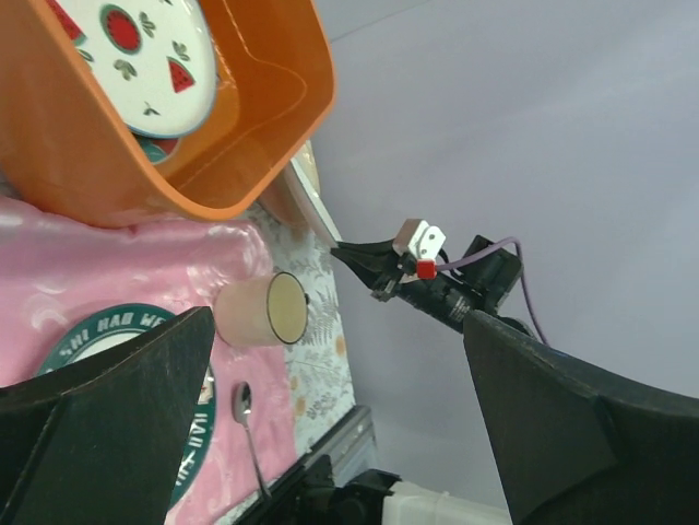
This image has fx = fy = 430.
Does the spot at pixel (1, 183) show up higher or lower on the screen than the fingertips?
higher
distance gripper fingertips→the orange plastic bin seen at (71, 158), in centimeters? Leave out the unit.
23.2
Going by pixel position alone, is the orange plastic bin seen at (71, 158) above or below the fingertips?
above
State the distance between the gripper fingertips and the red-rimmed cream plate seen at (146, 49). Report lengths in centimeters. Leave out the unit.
38.6
